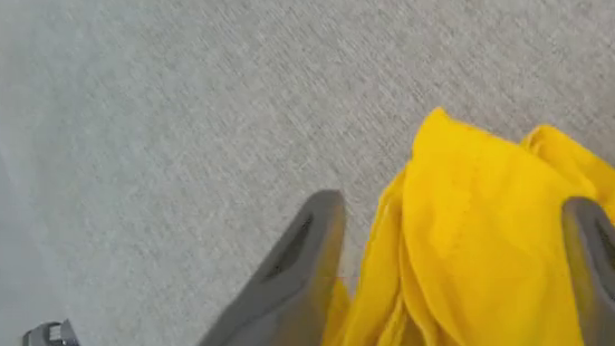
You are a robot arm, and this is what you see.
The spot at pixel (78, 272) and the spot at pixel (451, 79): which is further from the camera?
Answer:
The spot at pixel (78, 272).
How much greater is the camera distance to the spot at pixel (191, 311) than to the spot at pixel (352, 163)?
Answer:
26 mm.
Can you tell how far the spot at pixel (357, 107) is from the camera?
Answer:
162 mm.
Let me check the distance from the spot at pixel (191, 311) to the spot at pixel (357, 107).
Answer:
83 mm.
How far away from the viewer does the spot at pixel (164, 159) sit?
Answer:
205 mm.
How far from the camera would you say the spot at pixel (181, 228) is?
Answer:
195 mm.
